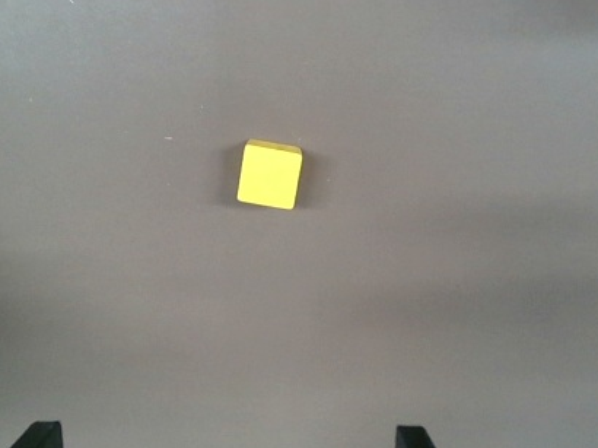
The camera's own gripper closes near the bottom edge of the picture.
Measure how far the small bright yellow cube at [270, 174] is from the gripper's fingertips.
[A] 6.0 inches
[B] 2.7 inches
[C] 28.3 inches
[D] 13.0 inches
D
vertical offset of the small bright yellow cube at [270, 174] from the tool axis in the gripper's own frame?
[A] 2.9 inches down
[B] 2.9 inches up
B
